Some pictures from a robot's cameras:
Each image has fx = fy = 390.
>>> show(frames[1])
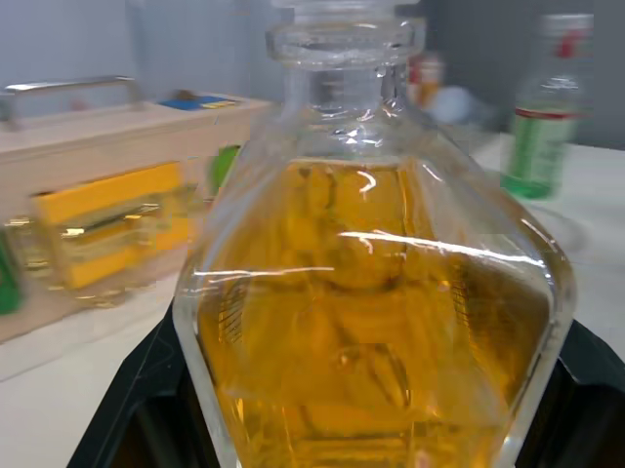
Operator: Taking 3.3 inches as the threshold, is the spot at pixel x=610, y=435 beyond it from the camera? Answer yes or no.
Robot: no
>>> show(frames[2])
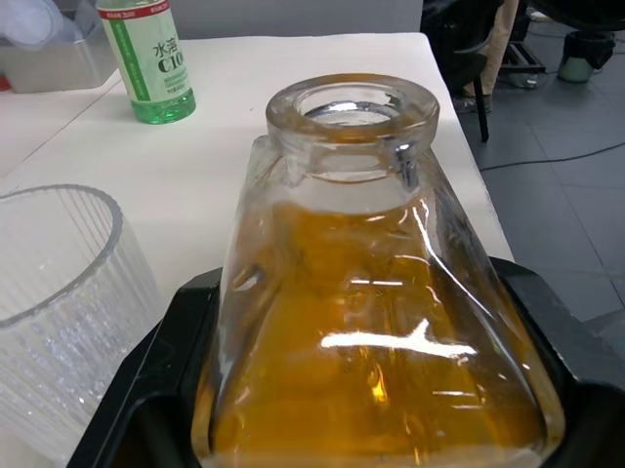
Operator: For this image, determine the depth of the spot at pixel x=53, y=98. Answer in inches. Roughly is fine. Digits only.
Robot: 17
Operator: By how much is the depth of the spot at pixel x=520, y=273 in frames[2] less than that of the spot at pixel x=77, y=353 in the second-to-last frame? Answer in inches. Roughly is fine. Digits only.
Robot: 8
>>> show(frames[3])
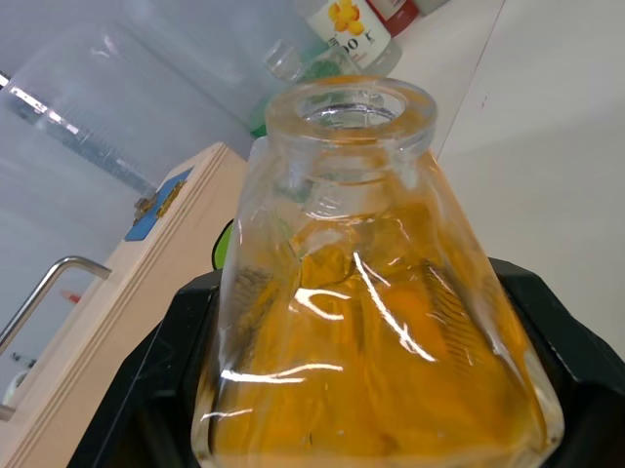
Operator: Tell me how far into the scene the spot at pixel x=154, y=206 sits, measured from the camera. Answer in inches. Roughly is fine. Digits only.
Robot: 11
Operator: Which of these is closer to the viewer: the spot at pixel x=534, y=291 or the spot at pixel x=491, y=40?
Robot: spot at pixel x=534, y=291
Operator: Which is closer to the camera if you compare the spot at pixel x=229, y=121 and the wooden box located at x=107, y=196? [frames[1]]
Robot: wooden box located at x=107, y=196
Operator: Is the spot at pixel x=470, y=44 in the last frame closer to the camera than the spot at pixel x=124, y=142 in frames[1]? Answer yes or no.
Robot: no
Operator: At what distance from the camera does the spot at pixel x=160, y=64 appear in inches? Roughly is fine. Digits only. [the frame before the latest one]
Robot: 14
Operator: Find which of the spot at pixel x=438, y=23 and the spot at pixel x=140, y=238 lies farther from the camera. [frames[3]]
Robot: spot at pixel x=438, y=23
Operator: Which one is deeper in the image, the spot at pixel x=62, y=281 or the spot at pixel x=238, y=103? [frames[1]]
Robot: spot at pixel x=238, y=103
